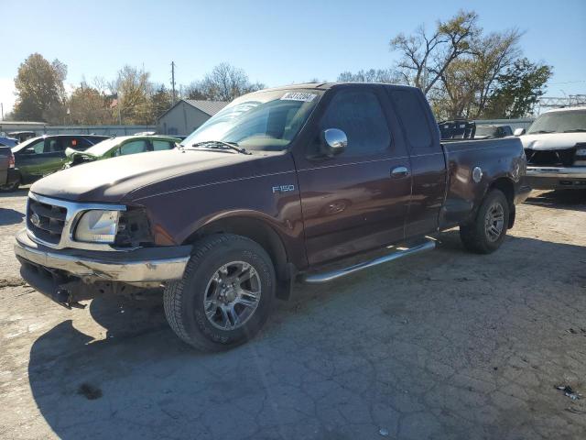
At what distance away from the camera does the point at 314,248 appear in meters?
3.77

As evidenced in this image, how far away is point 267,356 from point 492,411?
151cm

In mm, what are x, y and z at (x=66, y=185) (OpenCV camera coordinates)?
(-1609, -244, 3189)

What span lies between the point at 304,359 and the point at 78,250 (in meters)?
1.72

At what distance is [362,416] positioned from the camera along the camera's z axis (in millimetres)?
2590

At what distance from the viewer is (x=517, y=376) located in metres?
3.01

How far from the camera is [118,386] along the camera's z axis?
2.94m

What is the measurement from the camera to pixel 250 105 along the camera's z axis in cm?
429

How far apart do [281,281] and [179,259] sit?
3.47 feet

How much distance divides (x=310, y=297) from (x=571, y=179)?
722 centimetres

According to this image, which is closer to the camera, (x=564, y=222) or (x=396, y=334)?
(x=396, y=334)

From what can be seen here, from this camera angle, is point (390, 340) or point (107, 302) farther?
point (107, 302)

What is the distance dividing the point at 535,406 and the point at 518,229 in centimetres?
541

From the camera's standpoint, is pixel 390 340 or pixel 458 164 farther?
pixel 458 164

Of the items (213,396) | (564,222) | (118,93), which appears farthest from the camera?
(118,93)

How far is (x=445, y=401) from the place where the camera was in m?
2.74

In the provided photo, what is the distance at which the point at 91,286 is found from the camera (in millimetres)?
3039

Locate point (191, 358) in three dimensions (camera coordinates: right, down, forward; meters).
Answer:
(-0.74, 1.01, 3.28)

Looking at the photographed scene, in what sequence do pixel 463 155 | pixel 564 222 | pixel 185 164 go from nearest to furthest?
pixel 185 164, pixel 463 155, pixel 564 222

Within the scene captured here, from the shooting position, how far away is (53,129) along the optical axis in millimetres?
38562

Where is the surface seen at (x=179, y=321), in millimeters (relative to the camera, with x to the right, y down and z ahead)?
(-777, 690, 3062)

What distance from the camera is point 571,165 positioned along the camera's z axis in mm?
9109

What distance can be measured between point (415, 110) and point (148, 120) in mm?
66399
